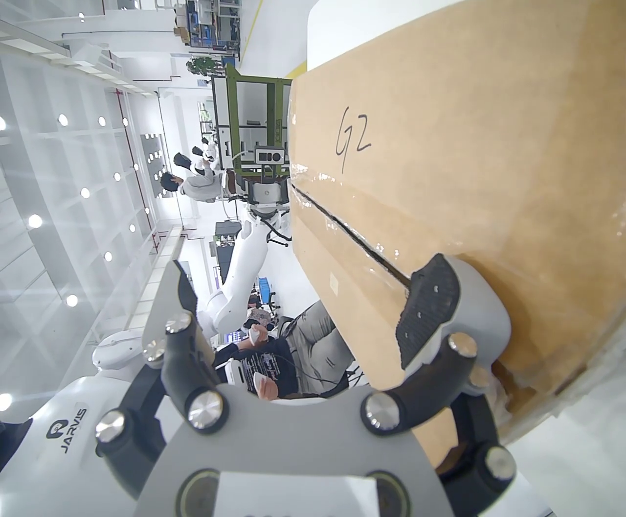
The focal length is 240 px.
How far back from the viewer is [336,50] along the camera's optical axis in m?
0.47

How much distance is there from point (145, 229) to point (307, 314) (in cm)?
823.4

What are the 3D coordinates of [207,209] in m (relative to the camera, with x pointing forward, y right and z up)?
(6.474, -2.716, 1.074)

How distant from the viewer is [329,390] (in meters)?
0.98

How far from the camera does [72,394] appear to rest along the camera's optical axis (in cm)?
38.8

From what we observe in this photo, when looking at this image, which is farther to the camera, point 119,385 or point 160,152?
point 160,152

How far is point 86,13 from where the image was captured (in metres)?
4.85

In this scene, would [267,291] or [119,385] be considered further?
[267,291]

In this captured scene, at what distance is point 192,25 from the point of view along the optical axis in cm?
511.0

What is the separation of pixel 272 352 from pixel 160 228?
7390mm

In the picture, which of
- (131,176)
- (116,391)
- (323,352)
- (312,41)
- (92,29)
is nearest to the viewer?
(116,391)

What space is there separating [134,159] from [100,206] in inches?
70.15

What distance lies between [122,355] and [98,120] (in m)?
9.04

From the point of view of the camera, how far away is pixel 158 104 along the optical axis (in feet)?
21.03

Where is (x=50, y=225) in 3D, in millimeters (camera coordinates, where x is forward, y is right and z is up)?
(4903, -5736, 508)

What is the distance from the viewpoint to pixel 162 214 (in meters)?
6.89

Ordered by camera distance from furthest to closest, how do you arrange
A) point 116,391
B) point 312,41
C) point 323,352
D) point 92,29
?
point 92,29 > point 323,352 > point 312,41 > point 116,391

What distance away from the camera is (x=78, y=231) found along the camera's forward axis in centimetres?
551.7

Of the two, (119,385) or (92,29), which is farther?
(92,29)

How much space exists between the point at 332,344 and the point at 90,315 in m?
7.10

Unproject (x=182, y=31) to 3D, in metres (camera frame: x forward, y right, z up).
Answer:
(5.186, -2.912, 5.193)

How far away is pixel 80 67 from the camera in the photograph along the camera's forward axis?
17.945ft

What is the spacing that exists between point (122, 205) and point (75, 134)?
7.020 feet
